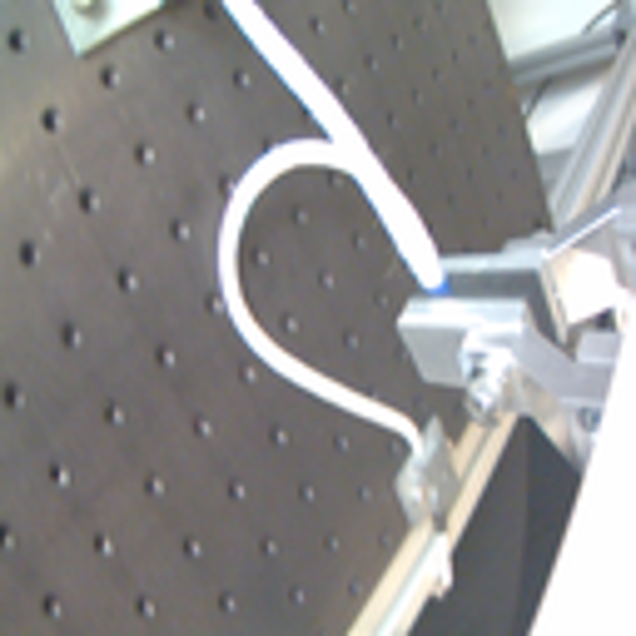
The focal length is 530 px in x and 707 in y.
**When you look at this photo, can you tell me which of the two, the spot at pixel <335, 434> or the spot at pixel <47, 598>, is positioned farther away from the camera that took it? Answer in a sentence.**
Ranking the spot at pixel <335, 434> and the spot at pixel <47, 598> by depth, the farther comes out as the spot at pixel <335, 434>.

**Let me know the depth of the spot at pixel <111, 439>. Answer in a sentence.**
The camera is separated from the spot at pixel <111, 439> by 17.2 centimetres.

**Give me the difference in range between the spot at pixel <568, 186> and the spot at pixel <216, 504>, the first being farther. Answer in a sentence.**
The spot at pixel <568, 186> sits deeper in the scene than the spot at pixel <216, 504>, by 26.5 centimetres.

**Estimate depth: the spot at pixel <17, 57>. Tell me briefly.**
The spot at pixel <17, 57> sits 15.1 centimetres from the camera.

